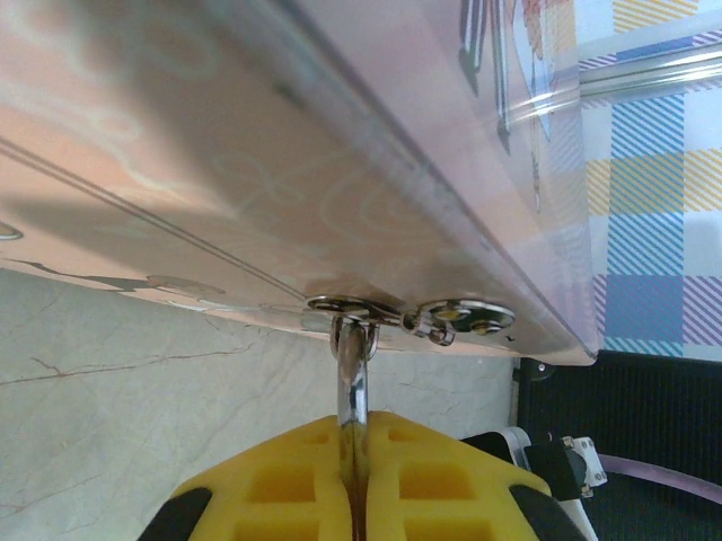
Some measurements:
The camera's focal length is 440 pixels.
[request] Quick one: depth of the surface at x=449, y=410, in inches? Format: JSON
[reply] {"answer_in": 12.6}
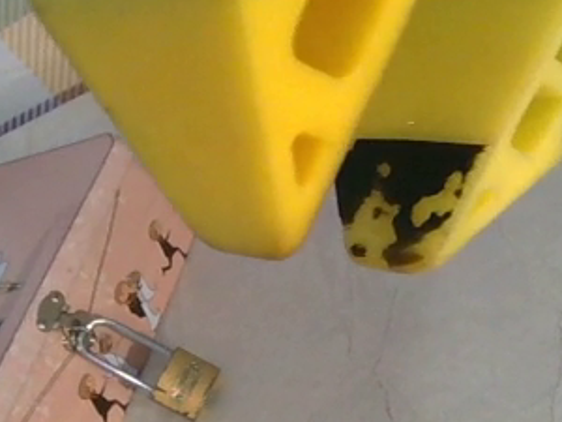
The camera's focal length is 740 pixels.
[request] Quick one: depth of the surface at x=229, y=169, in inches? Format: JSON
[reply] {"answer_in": 3.0}
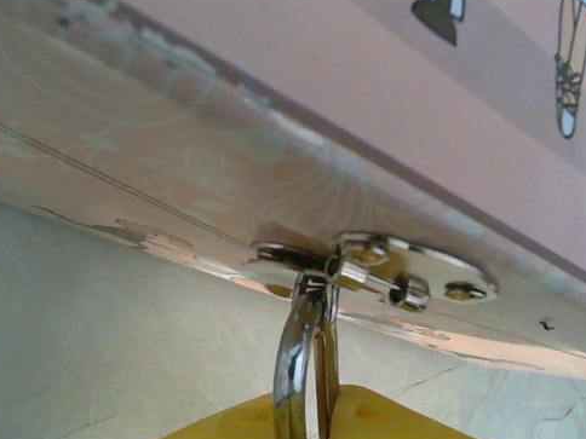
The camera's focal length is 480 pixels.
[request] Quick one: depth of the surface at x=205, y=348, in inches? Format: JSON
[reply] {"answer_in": 5.1}
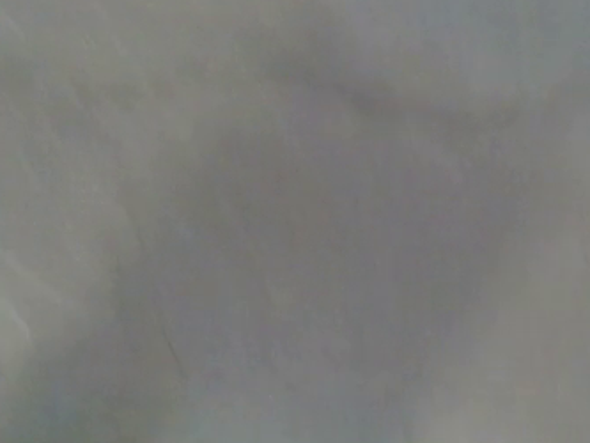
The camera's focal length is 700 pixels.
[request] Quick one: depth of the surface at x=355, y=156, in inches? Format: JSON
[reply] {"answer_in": 11.3}
